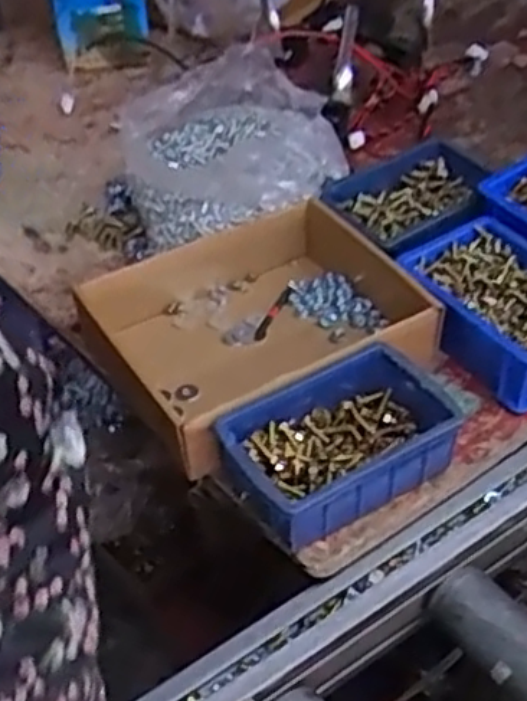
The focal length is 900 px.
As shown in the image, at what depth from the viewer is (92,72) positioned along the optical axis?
1.057 meters

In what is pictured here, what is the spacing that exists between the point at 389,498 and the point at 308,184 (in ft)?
0.991

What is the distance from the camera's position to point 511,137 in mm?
940

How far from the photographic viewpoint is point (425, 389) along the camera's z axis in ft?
2.019

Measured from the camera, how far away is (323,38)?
3.327 feet

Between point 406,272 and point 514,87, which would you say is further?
point 514,87

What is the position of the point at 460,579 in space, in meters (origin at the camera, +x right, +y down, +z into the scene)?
(0.134, 0.156, 0.594)

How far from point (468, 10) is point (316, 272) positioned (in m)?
0.504

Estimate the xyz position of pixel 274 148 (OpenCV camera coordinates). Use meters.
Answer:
(0.010, -0.157, 0.771)

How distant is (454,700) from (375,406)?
1.796 feet

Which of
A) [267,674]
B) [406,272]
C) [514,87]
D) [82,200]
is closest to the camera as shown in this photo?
[267,674]

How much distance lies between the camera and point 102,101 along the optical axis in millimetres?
1001

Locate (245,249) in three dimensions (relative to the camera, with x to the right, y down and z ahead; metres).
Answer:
(-0.014, -0.077, 0.760)

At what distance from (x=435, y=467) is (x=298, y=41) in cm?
57.3

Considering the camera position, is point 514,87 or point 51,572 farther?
point 514,87

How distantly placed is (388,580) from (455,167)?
0.398 meters

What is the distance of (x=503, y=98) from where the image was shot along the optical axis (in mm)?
995

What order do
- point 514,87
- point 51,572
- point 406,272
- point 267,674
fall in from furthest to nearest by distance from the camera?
point 514,87
point 406,272
point 267,674
point 51,572

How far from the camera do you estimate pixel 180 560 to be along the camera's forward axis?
1126 millimetres

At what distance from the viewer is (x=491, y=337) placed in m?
0.643

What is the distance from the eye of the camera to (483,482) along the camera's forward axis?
63.0 centimetres

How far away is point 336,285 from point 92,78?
18.03 inches
